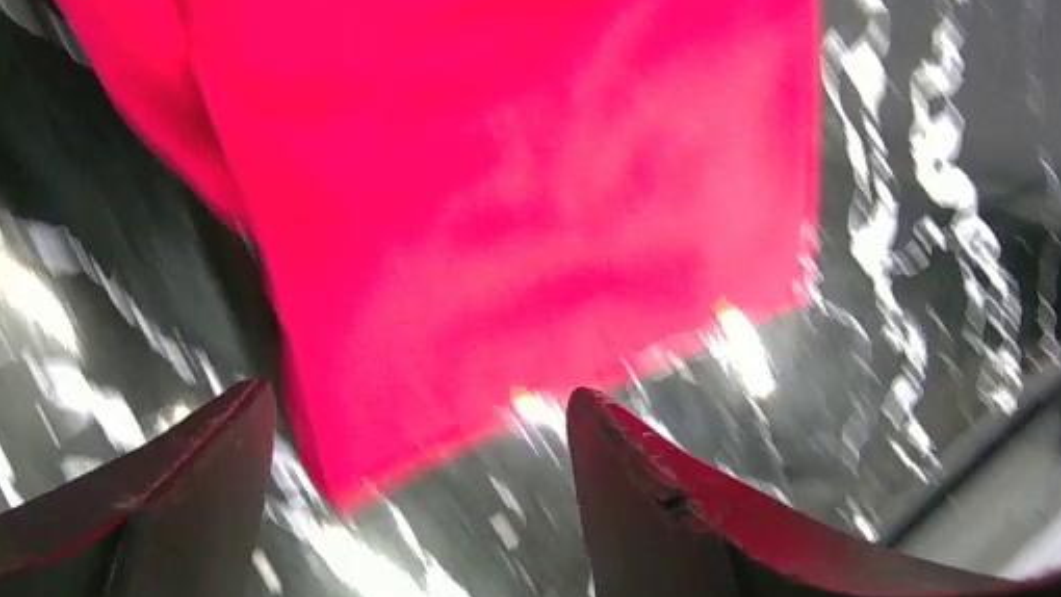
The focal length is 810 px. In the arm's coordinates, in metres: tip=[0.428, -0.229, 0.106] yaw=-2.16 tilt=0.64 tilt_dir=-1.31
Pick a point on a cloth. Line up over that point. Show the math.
Cloth: pixel (494, 32)
Going straight down, the gripper lands at: (316, 293)
Offset right in the picture: about 0.050 m
Offset up in the picture: about 0.059 m
Picture right, in the arm's axes = (cos(yaw), sin(yaw)) = (cos(-2.16), sin(-2.16)) = (-0.556, -0.831)
Picture up, in the arm's axes = (-sin(yaw), cos(yaw)) = (0.831, -0.556)
Move = offset right * picture right + offset up * picture up = 0.050 * (-0.556, -0.831) + 0.059 * (0.831, -0.556) = (0.021, -0.074) m
New position = tip + move = (0.428, -0.229) + (0.021, -0.074) = (0.449, -0.303) m
Distance to move = sqrt(0.021^2 + (-0.074)^2) = 0.077 m
Lined up to begin with (within 0.02 m)? 0.077 >= 0.02, so no
